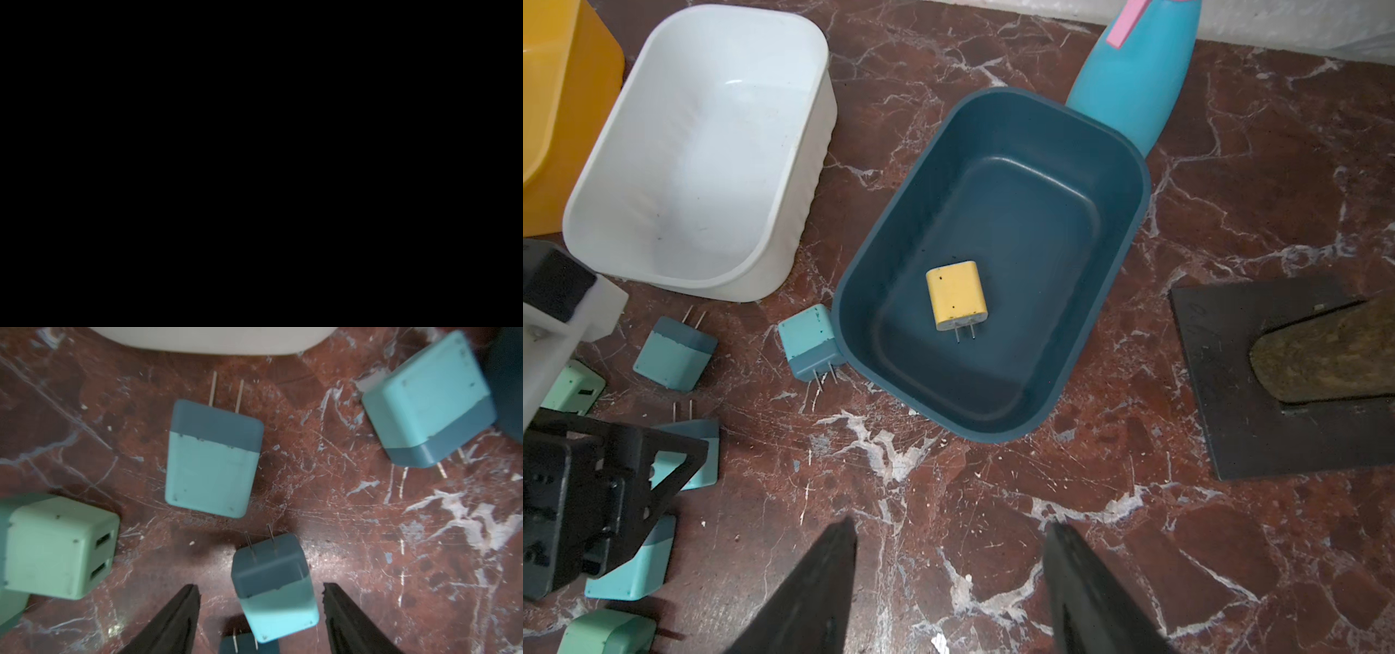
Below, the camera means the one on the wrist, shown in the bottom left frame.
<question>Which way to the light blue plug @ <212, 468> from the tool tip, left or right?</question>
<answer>left</answer>
